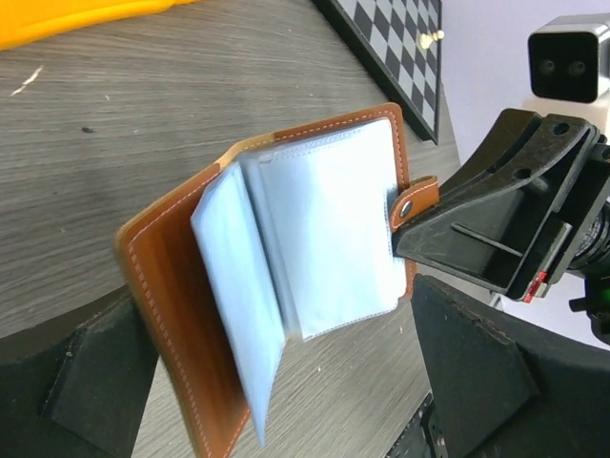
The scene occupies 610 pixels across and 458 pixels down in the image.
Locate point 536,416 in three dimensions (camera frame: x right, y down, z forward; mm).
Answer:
(41, 33, 73)

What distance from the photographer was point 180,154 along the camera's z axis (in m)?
0.279

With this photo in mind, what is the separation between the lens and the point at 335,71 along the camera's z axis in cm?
45.2

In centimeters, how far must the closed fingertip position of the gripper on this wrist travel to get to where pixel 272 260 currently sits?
3.1

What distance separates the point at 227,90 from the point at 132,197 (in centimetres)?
12.4

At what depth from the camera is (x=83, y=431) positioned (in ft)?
0.287

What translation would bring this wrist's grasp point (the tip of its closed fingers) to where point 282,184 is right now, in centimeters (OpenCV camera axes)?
(-0.3, -3.7, 2.0)

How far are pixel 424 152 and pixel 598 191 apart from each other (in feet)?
1.350

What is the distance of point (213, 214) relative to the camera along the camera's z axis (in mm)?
125

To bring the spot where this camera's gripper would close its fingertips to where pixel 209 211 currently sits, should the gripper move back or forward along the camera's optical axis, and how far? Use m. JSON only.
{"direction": "back", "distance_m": 0.028}

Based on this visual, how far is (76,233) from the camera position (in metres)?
0.219

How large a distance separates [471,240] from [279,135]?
12.0 centimetres

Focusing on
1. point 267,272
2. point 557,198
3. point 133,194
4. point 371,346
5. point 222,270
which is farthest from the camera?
point 371,346

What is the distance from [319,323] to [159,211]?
10.5cm

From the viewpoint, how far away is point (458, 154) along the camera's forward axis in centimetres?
75.7

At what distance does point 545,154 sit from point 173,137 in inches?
8.82

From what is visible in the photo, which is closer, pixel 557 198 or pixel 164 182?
pixel 557 198

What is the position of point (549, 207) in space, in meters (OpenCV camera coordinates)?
(0.129, -0.011, 0.219)

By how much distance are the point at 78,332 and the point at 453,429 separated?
0.097 m

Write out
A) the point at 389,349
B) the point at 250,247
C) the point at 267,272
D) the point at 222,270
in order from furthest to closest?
the point at 389,349 → the point at 267,272 → the point at 250,247 → the point at 222,270

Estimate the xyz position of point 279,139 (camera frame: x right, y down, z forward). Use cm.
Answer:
(-1.1, -3.7, 17.3)

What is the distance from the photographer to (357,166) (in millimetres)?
176

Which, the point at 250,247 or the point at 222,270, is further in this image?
the point at 250,247

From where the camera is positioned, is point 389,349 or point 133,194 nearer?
point 133,194

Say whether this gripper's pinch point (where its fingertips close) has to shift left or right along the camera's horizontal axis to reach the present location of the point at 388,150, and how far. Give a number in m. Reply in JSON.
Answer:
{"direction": "right", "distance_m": 0.043}

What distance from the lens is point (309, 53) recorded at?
41.9 centimetres

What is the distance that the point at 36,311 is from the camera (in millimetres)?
199
